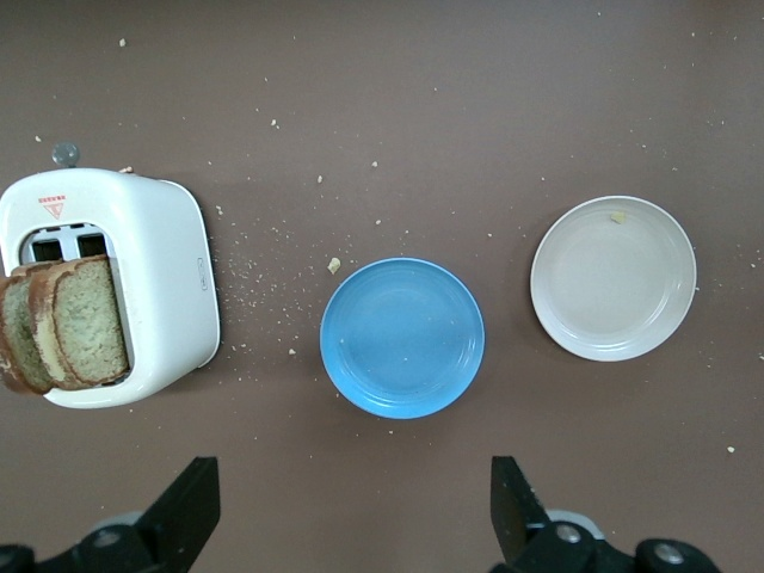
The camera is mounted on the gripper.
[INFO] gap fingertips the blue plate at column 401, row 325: 40.8 centimetres
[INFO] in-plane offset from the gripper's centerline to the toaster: left: 27.5 centimetres, up: 10.9 centimetres
